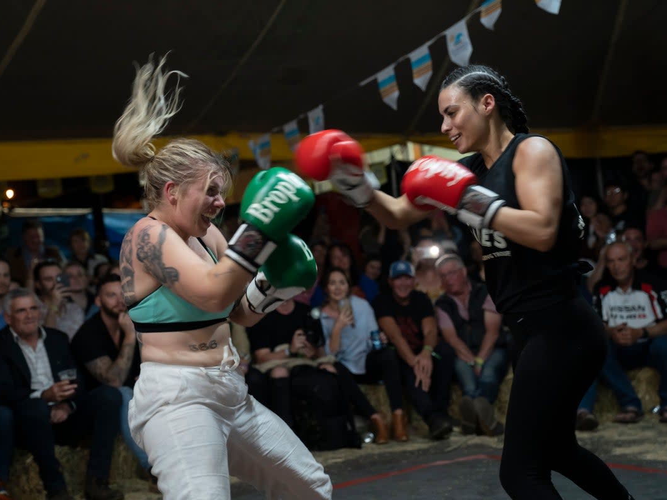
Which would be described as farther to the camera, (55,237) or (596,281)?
(55,237)

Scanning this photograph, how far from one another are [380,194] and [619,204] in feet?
17.9

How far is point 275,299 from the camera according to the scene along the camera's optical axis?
265cm

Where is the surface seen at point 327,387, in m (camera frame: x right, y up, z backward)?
(-0.04, -0.97, -5.79)

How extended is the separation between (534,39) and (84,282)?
447 cm

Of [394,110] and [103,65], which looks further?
[394,110]

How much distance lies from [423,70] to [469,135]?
3.31 metres

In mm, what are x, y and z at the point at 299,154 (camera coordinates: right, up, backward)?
(-117, 333, -2839)

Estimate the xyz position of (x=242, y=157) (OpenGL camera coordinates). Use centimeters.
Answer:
(-85, 88, -770)

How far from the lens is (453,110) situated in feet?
9.16

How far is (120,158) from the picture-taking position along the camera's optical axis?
108 inches

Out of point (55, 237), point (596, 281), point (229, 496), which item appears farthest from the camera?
point (55, 237)

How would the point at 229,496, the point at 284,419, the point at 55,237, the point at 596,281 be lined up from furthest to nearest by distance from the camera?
the point at 55,237
the point at 596,281
the point at 284,419
the point at 229,496

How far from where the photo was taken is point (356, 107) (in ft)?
25.4

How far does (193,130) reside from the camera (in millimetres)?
7447

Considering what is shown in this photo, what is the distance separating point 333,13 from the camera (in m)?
6.72

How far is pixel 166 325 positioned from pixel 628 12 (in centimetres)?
635

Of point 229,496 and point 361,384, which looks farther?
point 361,384

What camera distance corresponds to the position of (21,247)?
752cm

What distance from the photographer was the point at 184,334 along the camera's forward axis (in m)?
2.48

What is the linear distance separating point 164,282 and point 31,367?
3077 mm

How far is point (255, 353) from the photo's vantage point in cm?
595

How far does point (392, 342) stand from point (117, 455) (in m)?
2.24
